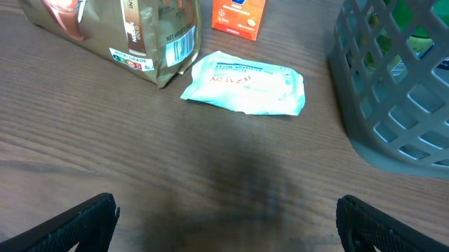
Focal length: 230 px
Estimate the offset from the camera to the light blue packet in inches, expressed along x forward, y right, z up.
(9.2, 1.1, 1.6)
